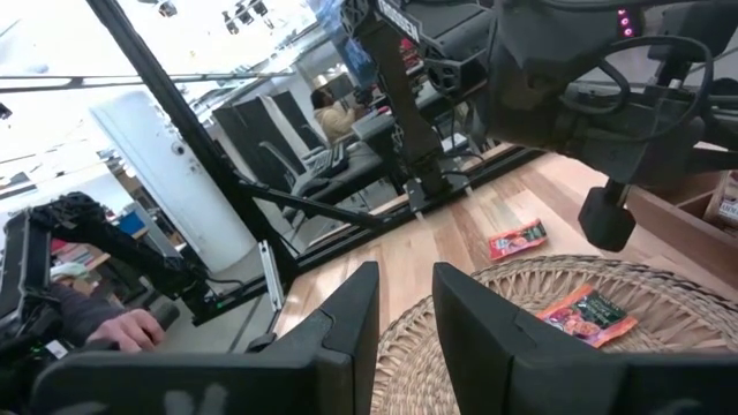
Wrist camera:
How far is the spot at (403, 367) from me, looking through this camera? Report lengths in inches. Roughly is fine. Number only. 16
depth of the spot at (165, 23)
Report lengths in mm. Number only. 4085
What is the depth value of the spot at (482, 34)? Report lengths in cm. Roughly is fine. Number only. 32
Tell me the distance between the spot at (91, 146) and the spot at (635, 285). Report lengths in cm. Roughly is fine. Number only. 507
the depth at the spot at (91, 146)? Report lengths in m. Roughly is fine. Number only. 4.09
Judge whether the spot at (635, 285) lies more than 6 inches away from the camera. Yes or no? yes
